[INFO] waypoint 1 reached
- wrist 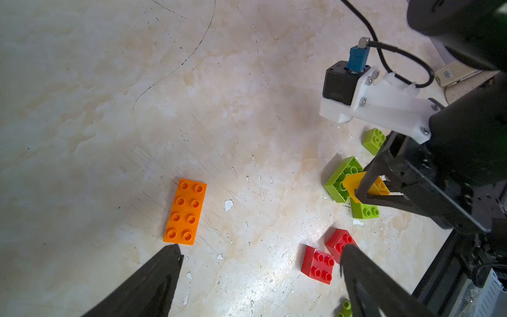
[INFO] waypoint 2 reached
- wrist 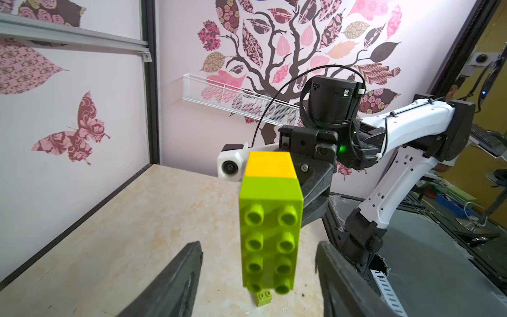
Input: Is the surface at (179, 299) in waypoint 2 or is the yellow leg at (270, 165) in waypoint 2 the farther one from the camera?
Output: The yellow leg at (270, 165) in waypoint 2
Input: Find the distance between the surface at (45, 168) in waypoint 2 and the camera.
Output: 407 mm
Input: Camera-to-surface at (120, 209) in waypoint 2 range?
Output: 532 mm
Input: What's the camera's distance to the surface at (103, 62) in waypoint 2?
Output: 507 mm
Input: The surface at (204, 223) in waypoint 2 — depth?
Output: 548 mm
